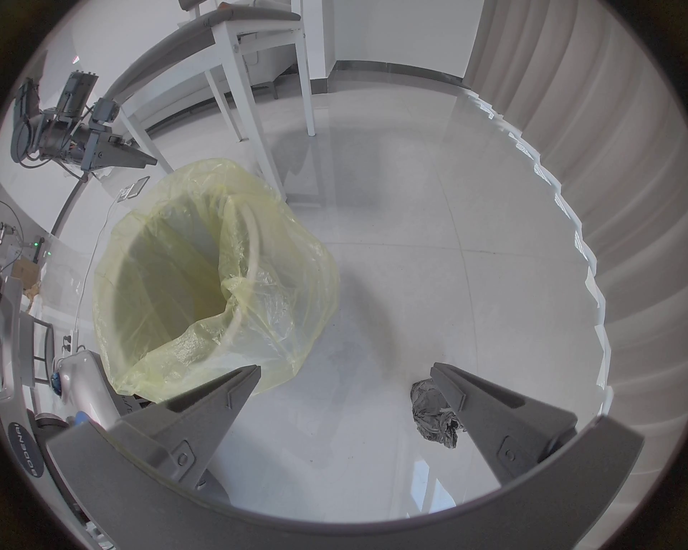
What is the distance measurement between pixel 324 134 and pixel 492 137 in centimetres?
87.5

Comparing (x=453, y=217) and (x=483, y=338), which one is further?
(x=453, y=217)

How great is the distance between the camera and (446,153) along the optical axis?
56.5 cm

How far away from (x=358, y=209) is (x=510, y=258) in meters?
0.441

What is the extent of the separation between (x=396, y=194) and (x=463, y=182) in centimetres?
26.2

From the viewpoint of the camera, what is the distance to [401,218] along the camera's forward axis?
447 mm

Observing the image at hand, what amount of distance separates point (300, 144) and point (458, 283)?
690 millimetres

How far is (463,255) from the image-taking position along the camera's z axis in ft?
1.333

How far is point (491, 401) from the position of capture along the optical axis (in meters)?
0.047

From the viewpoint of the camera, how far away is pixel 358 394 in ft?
1.014

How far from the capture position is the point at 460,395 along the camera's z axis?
0.064 metres

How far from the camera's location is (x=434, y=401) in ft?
0.663

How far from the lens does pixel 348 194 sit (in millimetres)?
480

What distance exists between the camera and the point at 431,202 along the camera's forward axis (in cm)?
46.7

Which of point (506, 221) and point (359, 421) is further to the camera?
point (506, 221)

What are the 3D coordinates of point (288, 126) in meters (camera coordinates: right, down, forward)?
(-0.243, -0.651, 0.653)

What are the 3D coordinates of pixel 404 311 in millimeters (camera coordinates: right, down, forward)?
(122, 73, 364)

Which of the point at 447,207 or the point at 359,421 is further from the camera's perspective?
the point at 447,207

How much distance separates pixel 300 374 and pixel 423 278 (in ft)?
1.058

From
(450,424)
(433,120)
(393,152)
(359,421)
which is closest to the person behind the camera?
(450,424)

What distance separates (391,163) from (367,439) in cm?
72.5

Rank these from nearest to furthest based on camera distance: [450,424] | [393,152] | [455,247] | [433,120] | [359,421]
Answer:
1. [450,424]
2. [359,421]
3. [455,247]
4. [393,152]
5. [433,120]

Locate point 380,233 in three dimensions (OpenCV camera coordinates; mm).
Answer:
(88, -101, 432)
